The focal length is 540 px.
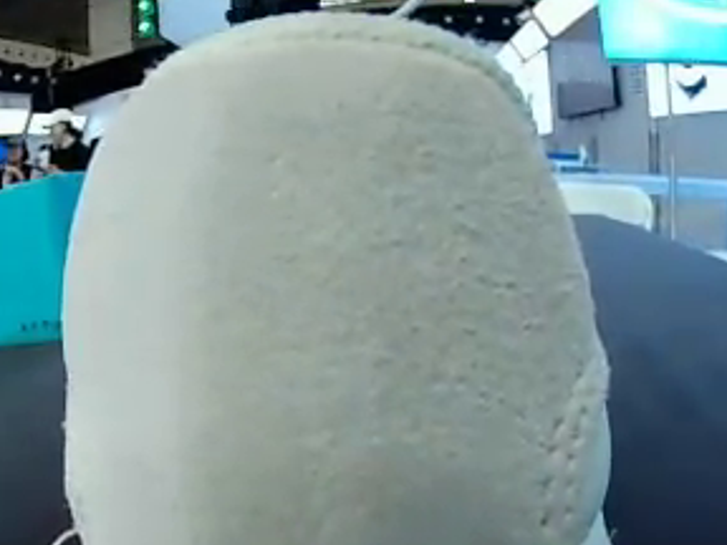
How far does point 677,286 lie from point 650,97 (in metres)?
4.744

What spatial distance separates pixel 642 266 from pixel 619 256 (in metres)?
0.053

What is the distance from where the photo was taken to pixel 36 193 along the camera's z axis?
368 millimetres

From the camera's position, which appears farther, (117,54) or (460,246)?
(117,54)

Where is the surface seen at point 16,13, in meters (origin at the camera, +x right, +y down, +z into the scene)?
(-4.733, -3.780, 5.607)

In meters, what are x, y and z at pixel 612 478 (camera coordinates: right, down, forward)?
(0.091, 0.073, 0.169)

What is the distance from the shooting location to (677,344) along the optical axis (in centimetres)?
29.0

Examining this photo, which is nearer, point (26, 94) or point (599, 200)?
point (599, 200)

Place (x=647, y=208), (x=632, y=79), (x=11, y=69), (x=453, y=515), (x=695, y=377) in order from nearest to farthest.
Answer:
(x=453, y=515), (x=695, y=377), (x=647, y=208), (x=632, y=79), (x=11, y=69)

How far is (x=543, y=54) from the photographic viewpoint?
5.870 metres

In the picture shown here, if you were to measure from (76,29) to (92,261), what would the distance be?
8.152m

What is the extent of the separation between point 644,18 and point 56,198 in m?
1.630

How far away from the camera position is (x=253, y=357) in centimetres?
4.6

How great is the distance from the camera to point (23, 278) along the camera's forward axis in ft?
1.266

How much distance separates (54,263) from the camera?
382 mm

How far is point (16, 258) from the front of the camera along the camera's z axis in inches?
15.04

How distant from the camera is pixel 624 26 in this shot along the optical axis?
138.8 centimetres

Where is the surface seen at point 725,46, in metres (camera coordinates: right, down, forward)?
(1.045, -0.719, 1.215)

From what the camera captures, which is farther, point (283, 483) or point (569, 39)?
point (569, 39)

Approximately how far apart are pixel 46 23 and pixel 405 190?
8207 mm

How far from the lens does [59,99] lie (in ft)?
21.163

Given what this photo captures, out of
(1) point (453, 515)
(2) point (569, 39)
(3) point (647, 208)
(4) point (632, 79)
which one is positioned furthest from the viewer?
(2) point (569, 39)

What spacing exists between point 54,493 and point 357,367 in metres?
0.205
